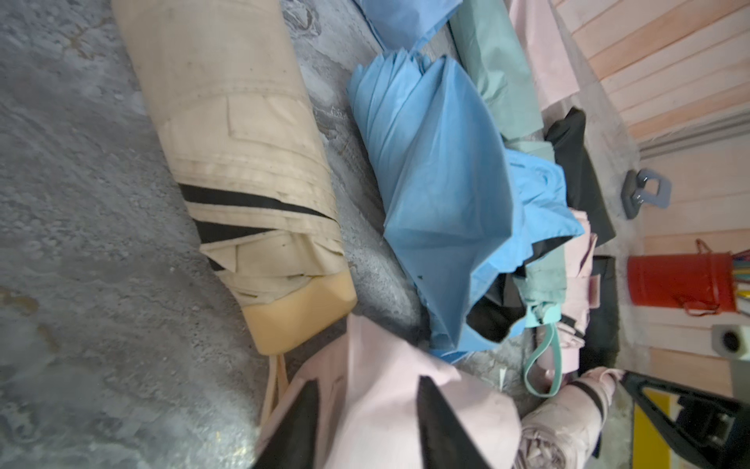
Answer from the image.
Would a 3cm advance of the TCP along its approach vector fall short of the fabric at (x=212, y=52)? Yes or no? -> yes
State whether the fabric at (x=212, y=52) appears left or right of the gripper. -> left
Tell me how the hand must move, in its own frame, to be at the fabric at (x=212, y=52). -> left by 5.4cm, up by 10.1cm, forward by 4.6cm
